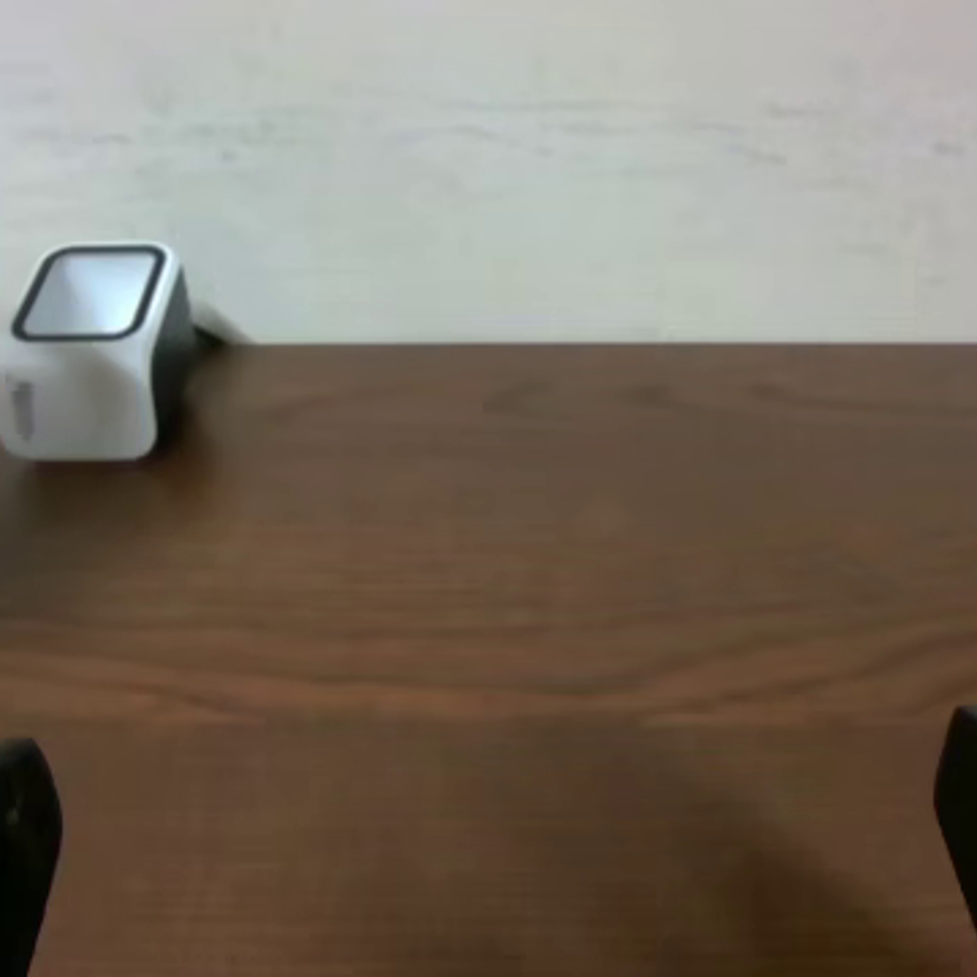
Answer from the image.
length the scanner please
Give it in inches.
5.4

How far into the scene is the scanner, counting from the camera? Give it in inches.
17.6

